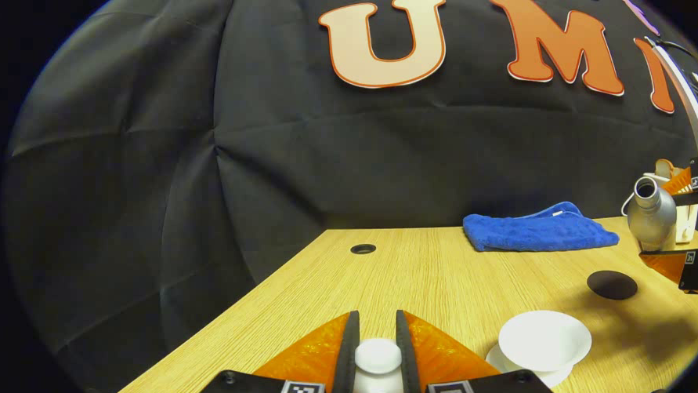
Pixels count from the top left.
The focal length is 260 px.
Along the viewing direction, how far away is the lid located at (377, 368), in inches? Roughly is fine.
3 in.
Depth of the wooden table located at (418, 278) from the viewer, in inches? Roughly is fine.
15 in.
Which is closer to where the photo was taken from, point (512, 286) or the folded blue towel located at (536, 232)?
Point (512, 286).
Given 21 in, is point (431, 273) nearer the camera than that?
Yes.
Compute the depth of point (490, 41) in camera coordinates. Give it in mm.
404 mm.
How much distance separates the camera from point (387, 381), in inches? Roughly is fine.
3 in.
